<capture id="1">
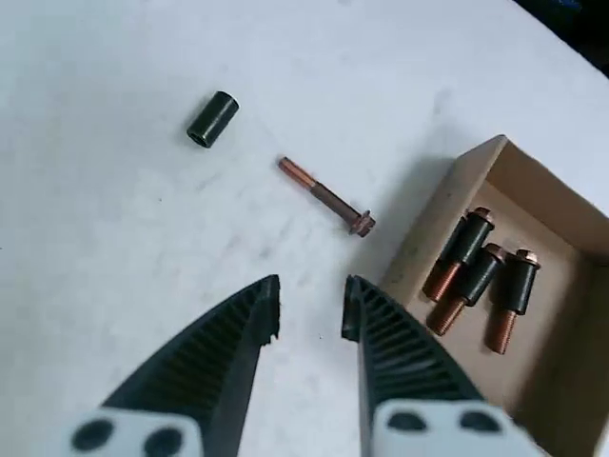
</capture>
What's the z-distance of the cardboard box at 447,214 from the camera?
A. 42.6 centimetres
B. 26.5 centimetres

B. 26.5 centimetres

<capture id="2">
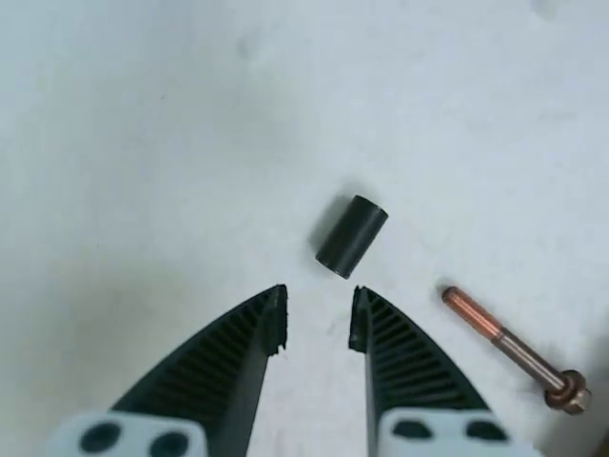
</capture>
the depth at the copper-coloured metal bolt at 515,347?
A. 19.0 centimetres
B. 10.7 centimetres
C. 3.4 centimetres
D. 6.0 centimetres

A. 19.0 centimetres

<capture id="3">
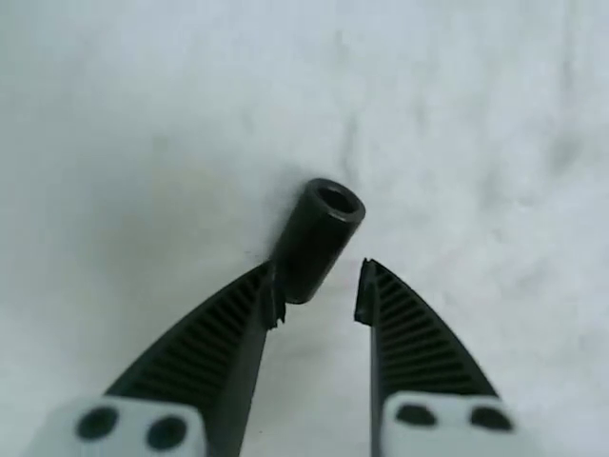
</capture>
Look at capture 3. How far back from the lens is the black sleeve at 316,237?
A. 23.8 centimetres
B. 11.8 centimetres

B. 11.8 centimetres

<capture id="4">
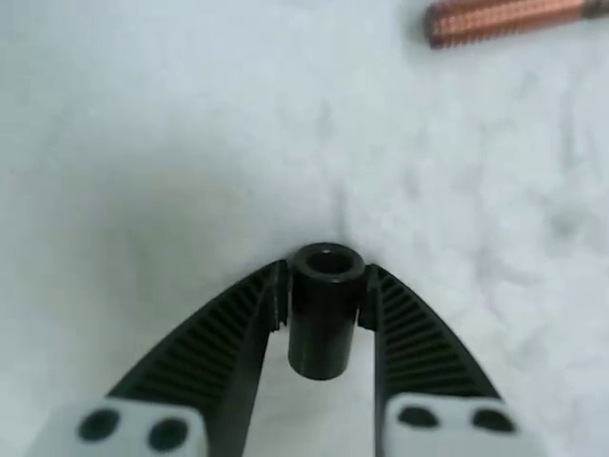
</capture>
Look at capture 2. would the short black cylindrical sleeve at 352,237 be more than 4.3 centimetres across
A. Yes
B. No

B. No

